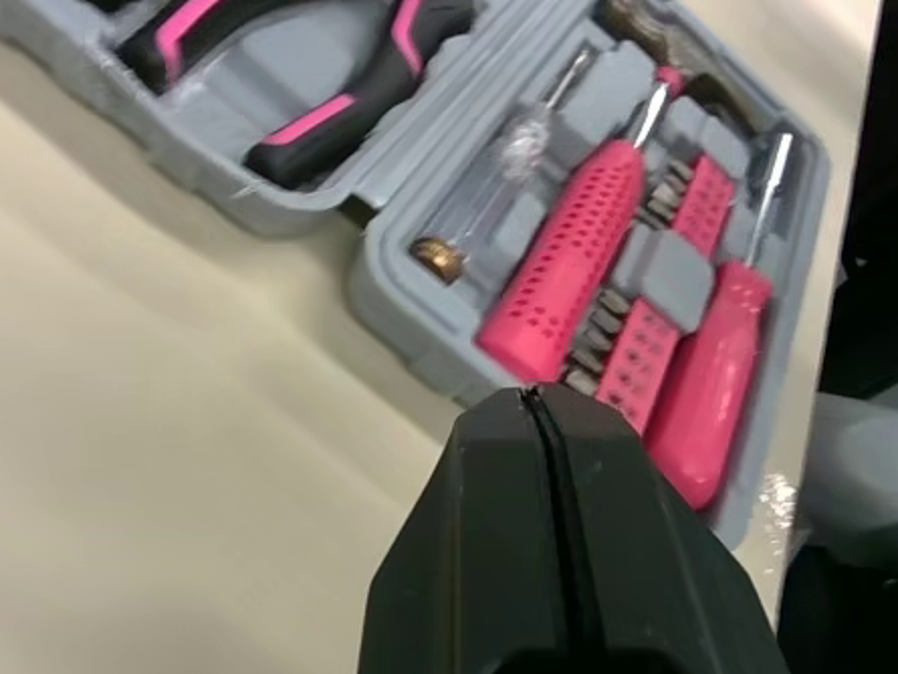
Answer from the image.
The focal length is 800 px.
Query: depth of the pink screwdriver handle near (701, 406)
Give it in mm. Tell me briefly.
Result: Looks like 211 mm.
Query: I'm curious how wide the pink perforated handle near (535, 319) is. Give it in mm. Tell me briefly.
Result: 21 mm, roughly.
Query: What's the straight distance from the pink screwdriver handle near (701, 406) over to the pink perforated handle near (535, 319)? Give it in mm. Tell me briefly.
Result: I'd say 53 mm.
